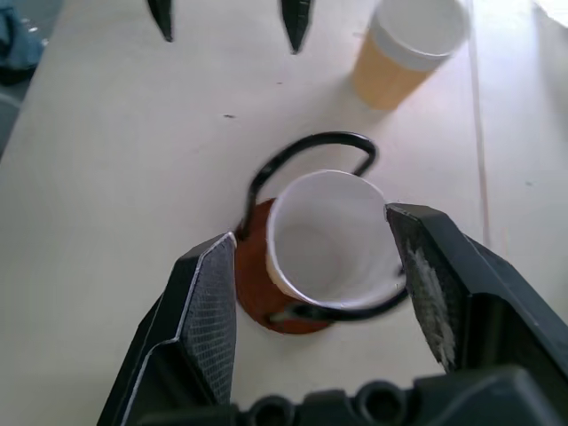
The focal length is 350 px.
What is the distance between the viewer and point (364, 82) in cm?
30.2

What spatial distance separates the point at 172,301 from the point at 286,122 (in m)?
0.248

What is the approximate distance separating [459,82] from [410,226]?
344 mm

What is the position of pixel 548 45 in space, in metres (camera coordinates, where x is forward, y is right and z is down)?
(0.397, 0.308, -0.191)

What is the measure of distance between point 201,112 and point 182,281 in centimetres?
23.3

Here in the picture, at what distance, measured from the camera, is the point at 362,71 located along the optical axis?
29.7cm

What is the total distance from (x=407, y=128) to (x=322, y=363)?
0.221m

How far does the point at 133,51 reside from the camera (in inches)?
11.15

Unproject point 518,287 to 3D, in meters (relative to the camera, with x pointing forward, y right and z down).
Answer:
(0.063, 0.043, 0.014)

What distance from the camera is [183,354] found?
0.063 metres

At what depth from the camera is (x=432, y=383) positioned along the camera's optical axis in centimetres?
5.5

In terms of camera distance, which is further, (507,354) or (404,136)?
(404,136)

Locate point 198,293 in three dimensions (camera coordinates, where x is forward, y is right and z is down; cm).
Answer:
(7.3, -1.7, 1.7)

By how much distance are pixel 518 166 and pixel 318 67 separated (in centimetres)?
22.1

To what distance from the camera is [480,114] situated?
13.82 inches

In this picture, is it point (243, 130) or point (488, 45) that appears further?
point (488, 45)

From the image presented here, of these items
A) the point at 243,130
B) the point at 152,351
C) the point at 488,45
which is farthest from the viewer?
the point at 488,45

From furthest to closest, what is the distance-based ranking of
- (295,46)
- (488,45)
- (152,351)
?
1. (488,45)
2. (295,46)
3. (152,351)

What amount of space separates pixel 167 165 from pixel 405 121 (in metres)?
0.218

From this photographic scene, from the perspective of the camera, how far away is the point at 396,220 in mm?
91

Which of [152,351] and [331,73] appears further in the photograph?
[331,73]

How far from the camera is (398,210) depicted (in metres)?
0.090

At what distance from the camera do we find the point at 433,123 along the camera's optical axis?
0.334 meters
